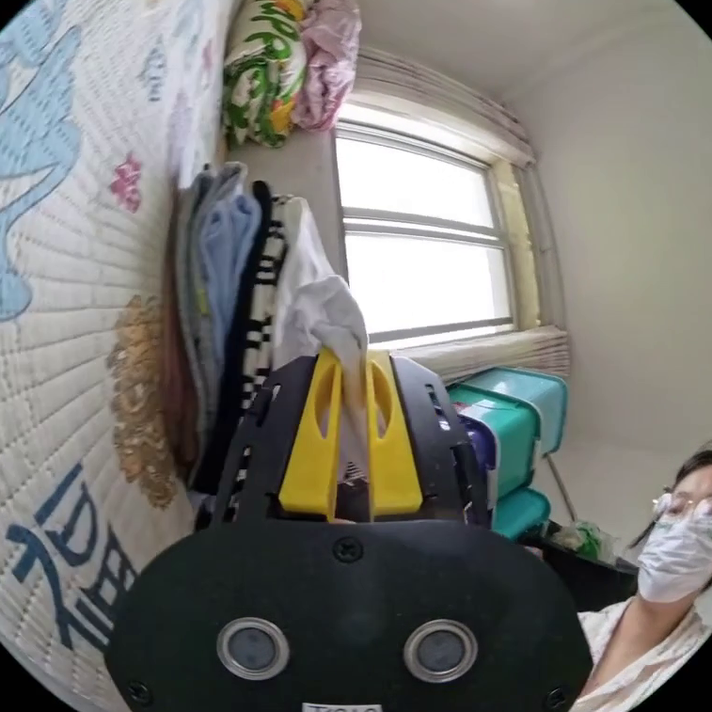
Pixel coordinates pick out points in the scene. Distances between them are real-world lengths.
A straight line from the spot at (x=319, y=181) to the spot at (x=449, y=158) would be 2.1 meters long.
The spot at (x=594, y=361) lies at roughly 2.7 meters from the camera.
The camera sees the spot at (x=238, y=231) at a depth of 0.5 meters.
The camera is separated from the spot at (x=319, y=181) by 1.8 meters.
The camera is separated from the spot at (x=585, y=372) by 2.9 meters.
